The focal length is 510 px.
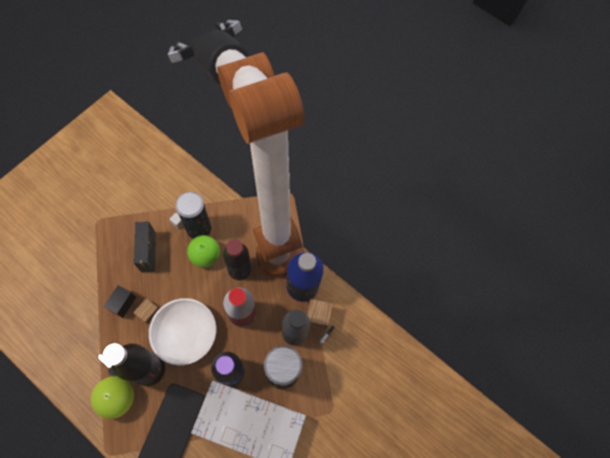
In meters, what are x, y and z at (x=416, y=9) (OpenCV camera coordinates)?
(0.554, -1.086, 2.516)

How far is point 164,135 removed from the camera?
1.16 m

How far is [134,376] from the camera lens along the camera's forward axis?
834mm

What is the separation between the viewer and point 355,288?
1986 millimetres

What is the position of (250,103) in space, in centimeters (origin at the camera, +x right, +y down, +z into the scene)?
(-6.3, -14.5, 58.9)

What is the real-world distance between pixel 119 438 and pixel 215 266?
14.33 inches

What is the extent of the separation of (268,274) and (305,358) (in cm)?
18.3

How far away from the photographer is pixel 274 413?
3.029ft

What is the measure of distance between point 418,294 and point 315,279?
1160mm

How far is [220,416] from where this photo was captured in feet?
3.01

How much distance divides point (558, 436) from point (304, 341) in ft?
4.36

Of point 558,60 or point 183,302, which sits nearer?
point 183,302

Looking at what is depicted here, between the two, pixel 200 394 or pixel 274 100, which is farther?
pixel 200 394

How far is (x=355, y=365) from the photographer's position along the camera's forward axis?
3.285 feet

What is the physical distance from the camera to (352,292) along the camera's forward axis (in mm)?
1054

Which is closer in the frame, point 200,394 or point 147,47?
point 200,394

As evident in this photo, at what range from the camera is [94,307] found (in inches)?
39.97
